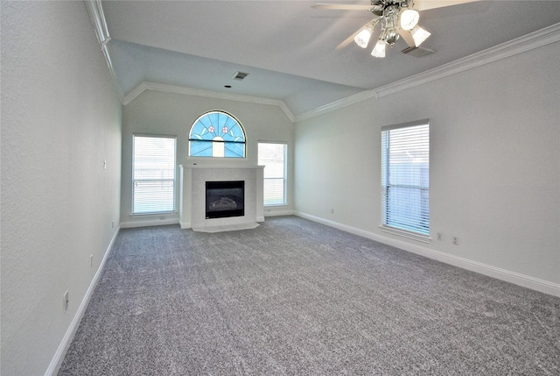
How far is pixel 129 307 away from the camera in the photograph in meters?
2.45

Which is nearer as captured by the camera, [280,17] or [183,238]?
[280,17]

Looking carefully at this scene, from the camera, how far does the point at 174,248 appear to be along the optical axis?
14.1ft

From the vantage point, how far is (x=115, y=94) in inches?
175

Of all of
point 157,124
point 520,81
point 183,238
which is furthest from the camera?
point 157,124

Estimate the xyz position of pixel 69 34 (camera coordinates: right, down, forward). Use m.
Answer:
(-1.48, -1.08, 1.87)

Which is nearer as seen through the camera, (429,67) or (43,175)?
(43,175)

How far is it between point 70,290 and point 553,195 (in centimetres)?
453

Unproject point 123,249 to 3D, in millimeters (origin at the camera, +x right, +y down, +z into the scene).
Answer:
(-2451, 961, 4172)

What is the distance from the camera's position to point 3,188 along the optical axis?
1.03 metres

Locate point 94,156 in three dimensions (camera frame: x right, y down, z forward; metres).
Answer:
(-1.91, -0.32, 2.73)

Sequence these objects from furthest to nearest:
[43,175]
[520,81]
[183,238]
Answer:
1. [183,238]
2. [520,81]
3. [43,175]

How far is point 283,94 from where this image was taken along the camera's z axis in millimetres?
6520

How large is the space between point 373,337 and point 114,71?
4710mm

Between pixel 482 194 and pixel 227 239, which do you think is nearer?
pixel 482 194

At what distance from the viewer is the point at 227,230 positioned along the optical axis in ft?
18.3

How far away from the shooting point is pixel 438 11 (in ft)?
8.15

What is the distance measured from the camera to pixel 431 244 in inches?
156

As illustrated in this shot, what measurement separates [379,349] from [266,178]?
568cm

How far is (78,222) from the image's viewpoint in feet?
7.11

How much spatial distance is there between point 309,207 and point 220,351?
17.1 feet

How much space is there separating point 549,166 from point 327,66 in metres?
2.80

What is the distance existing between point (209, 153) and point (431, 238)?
5.00 meters
